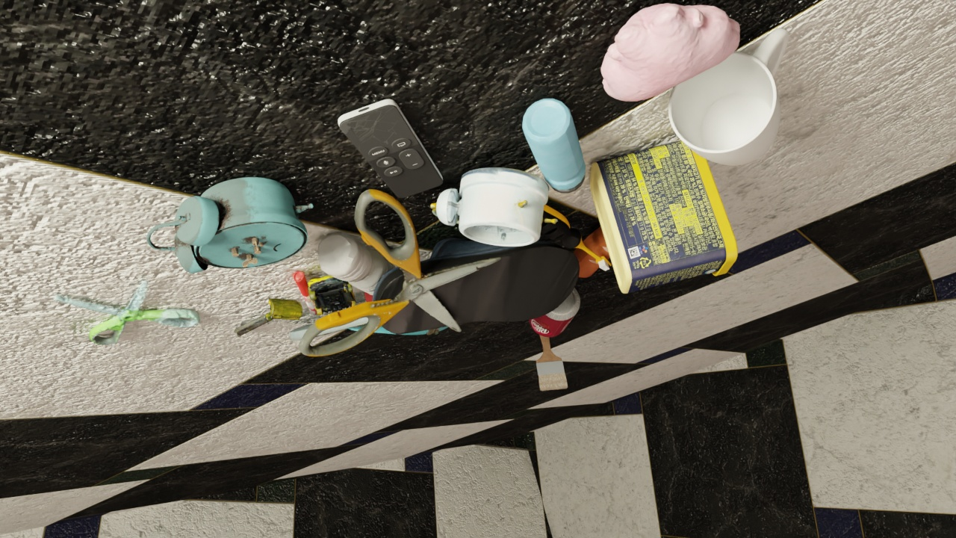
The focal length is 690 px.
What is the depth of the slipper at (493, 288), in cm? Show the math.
Edge pixels: (383, 325), (572, 289)
True size parallel to the image plane: about 22.4 cm
Size in the image = sqrt((572 - 383)^2 + (325 - 289)^2) = 192 px
Distance = focal length * true size / size in the image = 690 * 22.4 / 192 = 80.5 cm
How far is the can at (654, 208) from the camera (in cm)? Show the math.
Edge pixels: (644, 150), (680, 280)
True size parallel to the image plane: about 13.4 cm
Size in the image = sqrt((680 - 644)^2 + (280 - 150)^2) = 135 px
Distance = focal length * true size / size in the image = 690 * 13.4 / 135 = 68.5 cm
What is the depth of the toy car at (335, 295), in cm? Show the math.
Edge pixels: (310, 299), (351, 286)
True size parallel to the image plane: about 4.9 cm
Size in the image = sqrt((351 - 310)^2 + (299 - 286)^2) = 43 px
Distance = focal length * true size / size in the image = 690 * 4.9 / 43 = 78.6 cm
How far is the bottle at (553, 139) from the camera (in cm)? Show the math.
Edge pixels: (538, 100), (569, 192)
True size parallel to the image plane: about 8.5 cm
Size in the image = sqrt((569 - 538)^2 + (192 - 100)^2) = 97 px
Distance = focal length * true size / size in the image = 690 * 8.5 / 97 = 60.5 cm
